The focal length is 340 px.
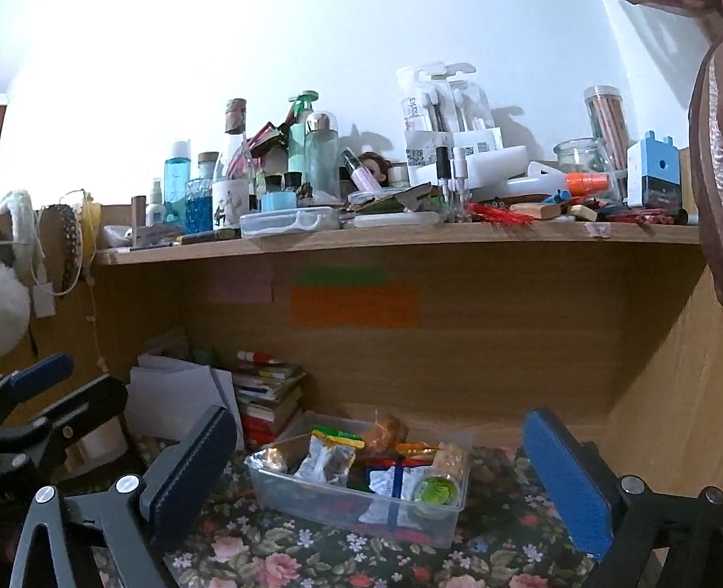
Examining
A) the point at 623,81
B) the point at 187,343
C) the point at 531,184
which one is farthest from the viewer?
the point at 187,343

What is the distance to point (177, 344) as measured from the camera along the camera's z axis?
0.60 meters

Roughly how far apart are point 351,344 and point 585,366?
36.3cm

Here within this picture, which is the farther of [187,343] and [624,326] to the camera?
[187,343]

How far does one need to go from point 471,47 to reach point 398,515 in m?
0.63

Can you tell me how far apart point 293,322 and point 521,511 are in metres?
0.44

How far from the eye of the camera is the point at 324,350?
54.9 centimetres

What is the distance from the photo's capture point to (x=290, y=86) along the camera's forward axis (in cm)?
50.1

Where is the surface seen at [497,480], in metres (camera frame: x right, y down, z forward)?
(0.191, 0.261, 0.408)

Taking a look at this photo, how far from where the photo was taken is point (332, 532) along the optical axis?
339 mm

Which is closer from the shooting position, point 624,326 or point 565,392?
point 624,326

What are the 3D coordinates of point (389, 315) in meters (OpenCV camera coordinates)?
(0.041, 0.031, 0.506)

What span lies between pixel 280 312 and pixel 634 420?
555 millimetres

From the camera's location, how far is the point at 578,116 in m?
0.38

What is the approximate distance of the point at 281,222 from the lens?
290 mm

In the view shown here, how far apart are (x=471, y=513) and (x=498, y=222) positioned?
346 mm

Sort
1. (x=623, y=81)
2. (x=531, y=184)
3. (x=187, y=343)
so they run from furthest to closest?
1. (x=187, y=343)
2. (x=623, y=81)
3. (x=531, y=184)

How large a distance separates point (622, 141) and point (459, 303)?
319 mm

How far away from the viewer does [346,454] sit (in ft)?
1.22

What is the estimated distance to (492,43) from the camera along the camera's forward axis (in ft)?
1.30

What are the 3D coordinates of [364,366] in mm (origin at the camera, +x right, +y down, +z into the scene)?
(5, 113, 533)

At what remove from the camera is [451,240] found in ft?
0.84
